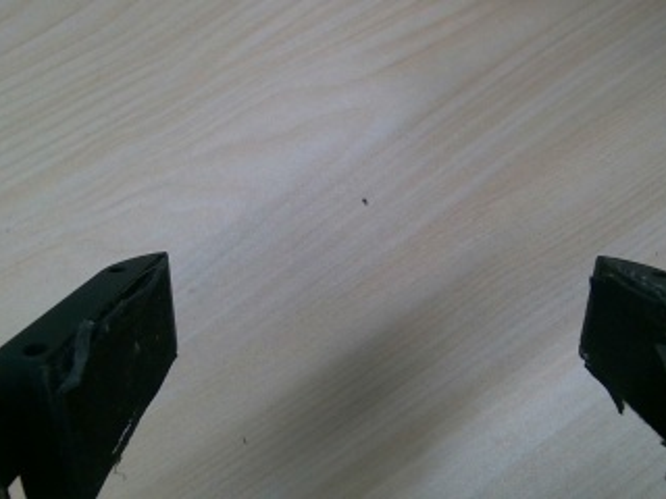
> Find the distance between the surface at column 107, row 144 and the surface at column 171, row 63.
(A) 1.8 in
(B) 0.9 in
(A) 1.8 in
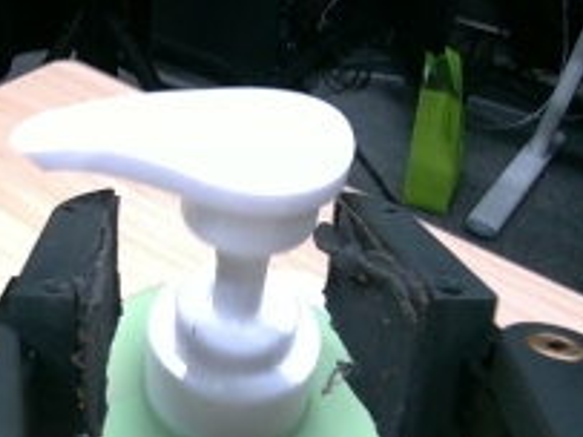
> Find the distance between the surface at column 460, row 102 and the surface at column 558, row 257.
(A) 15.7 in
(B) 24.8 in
(A) 15.7 in
